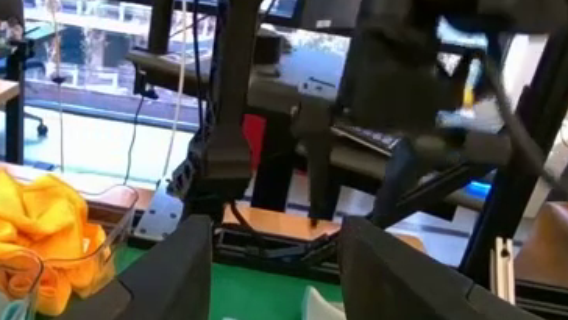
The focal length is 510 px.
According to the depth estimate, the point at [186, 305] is eight centimetres from the camera.
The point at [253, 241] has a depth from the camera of sixty-nine centimetres.
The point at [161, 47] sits one hundred twelve centimetres from the camera.
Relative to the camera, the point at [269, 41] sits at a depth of one hundred fourteen centimetres.
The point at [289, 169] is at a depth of ninety-nine centimetres.
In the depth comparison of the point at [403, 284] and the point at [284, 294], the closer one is the point at [403, 284].
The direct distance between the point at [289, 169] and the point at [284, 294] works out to thirty-nine centimetres.
